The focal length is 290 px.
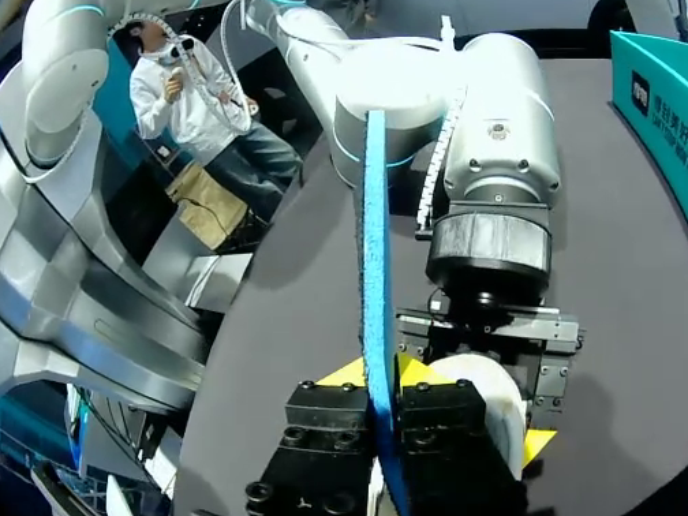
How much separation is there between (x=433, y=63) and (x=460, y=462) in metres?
0.277

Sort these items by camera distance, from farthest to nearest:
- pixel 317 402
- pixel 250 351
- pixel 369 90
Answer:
1. pixel 250 351
2. pixel 369 90
3. pixel 317 402

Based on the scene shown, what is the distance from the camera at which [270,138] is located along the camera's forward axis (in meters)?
1.380

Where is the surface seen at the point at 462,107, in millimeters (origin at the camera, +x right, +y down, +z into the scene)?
(92, -124, 198)

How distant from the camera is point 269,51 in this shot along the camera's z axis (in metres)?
2.413

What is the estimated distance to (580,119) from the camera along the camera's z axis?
29.8 centimetres

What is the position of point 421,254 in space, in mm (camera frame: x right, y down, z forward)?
(84, -4, 308)

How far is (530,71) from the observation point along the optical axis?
178 mm

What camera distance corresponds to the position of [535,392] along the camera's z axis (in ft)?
0.452

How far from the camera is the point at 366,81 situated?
20.8 cm

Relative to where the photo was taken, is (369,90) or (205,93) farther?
(205,93)

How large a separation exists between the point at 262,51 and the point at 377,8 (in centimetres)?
130.2

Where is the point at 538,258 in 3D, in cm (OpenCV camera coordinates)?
(8.6, 0.1, 10.8)

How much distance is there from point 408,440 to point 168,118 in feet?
4.616

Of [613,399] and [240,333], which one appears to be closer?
[613,399]

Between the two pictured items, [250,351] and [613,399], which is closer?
[613,399]

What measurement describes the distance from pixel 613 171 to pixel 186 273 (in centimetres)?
132.1

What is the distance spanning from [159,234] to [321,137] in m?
0.750

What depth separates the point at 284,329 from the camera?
1.109ft

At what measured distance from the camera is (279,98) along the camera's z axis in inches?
112.60

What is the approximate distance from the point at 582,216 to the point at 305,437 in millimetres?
319

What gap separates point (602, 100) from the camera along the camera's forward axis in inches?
11.65

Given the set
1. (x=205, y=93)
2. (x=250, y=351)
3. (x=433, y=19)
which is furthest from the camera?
(x=433, y=19)
